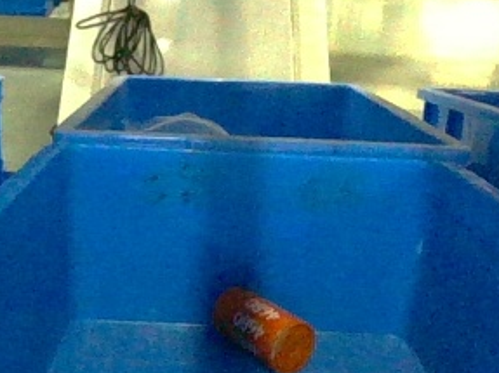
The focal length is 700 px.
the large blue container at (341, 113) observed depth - 0.982 m
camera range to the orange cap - 0.531 m
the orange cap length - 0.089 m
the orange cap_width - 0.040 m
